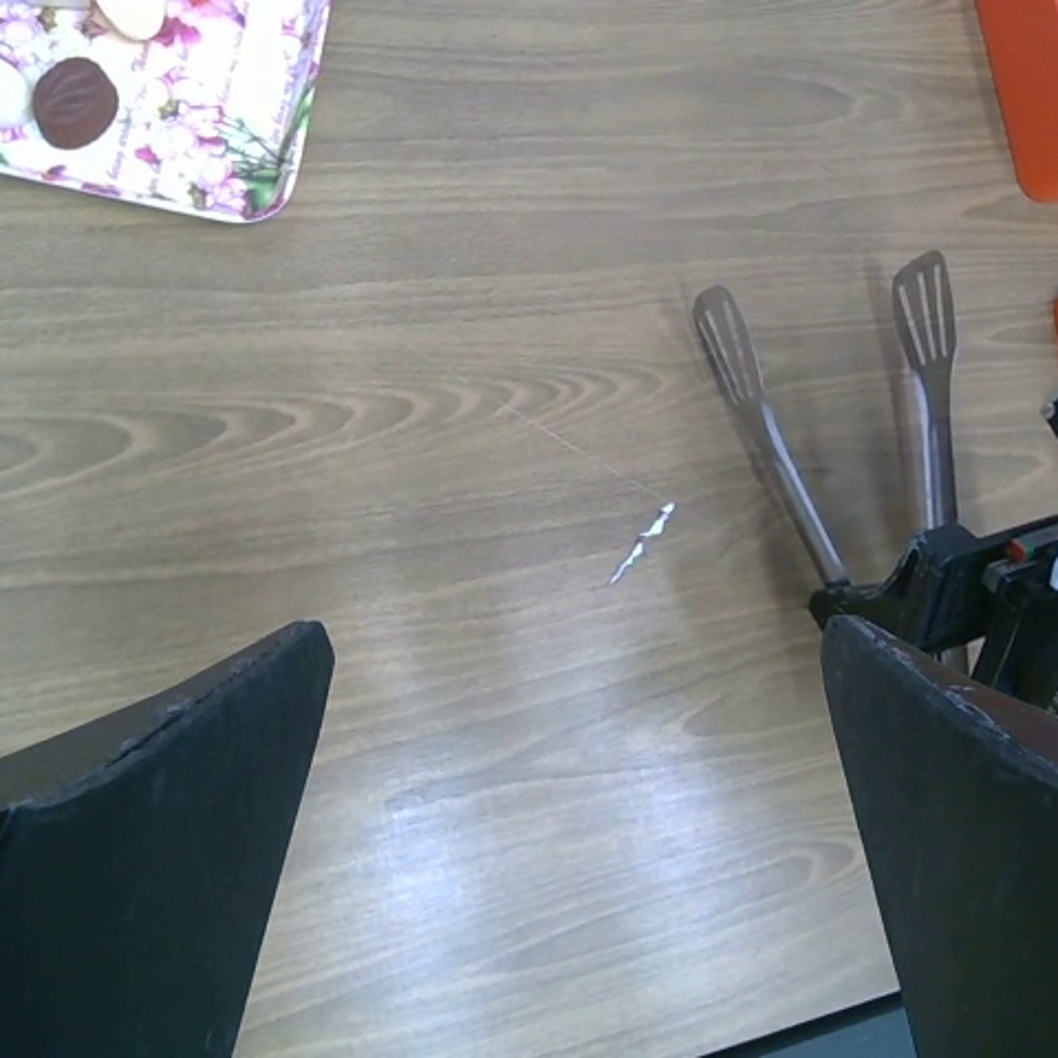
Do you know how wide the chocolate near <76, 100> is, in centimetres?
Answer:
3.4
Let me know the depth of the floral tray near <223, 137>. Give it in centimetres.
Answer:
36.0
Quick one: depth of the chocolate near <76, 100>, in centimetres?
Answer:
34.3
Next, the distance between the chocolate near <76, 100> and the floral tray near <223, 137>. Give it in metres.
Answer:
0.056
